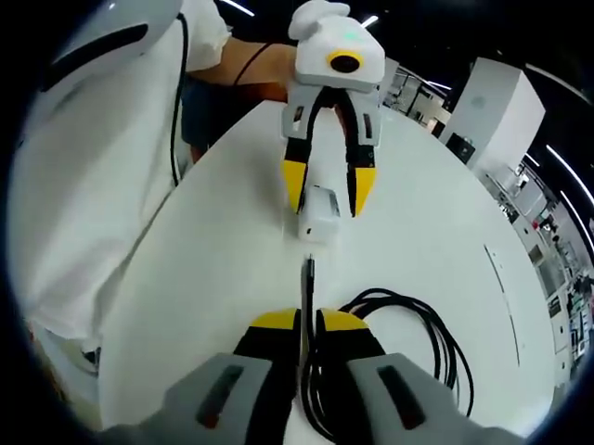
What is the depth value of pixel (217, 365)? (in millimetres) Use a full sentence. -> Pixel (217, 365) has a depth from the camera of 50 mm.
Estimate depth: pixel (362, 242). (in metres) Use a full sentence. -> Looking through the camera, pixel (362, 242) is about 0.215 m away.
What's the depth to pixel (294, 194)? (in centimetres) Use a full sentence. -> Pixel (294, 194) is at a depth of 18.0 cm.
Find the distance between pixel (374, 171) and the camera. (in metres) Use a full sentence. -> The distance from the camera to pixel (374, 171) is 0.175 m.
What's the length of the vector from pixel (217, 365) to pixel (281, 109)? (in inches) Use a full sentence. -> The real-world distance between pixel (217, 365) and pixel (281, 109) is approximately 23.2 in.
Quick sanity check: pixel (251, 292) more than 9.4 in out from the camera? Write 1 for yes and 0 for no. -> 0
